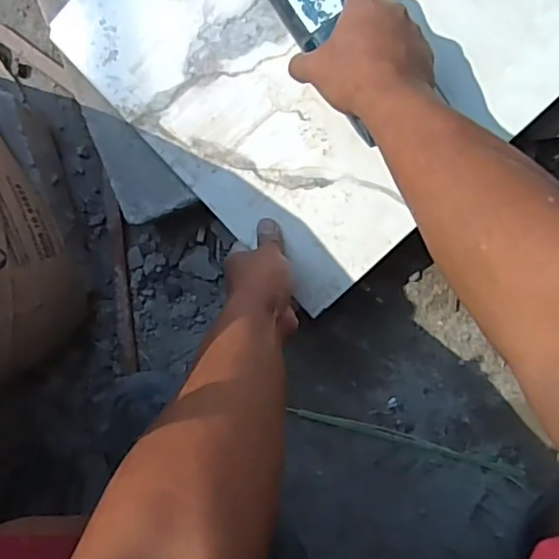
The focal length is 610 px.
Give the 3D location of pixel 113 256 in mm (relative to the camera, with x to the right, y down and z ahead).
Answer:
(-186, -28, 683)

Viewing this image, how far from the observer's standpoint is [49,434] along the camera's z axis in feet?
2.29

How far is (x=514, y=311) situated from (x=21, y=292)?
41.4 centimetres

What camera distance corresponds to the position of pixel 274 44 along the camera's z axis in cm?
55.1

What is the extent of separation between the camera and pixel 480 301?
0.34m

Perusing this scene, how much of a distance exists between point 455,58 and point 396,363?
1.026ft

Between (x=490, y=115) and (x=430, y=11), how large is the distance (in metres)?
0.11

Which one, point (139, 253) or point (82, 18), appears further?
point (139, 253)

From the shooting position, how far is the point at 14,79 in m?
0.68

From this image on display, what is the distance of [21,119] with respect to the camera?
2.052ft

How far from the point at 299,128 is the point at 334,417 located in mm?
306

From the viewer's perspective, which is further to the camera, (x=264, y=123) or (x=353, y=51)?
(x=264, y=123)

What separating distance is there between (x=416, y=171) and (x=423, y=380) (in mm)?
324

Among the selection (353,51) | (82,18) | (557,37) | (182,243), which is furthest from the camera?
(182,243)

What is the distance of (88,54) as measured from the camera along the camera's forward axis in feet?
1.92

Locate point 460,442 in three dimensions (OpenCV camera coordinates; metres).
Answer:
(0.189, 0.167, 0.645)

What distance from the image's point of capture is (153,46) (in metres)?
0.57

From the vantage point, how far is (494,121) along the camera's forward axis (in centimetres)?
53.1

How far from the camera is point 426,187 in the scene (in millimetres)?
371

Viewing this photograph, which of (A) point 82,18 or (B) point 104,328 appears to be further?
(B) point 104,328

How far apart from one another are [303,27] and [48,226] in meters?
0.31

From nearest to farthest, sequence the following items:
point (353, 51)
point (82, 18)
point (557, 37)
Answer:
point (353, 51) < point (557, 37) < point (82, 18)

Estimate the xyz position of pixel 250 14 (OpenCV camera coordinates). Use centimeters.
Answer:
(-2.7, -24.9, 55.0)
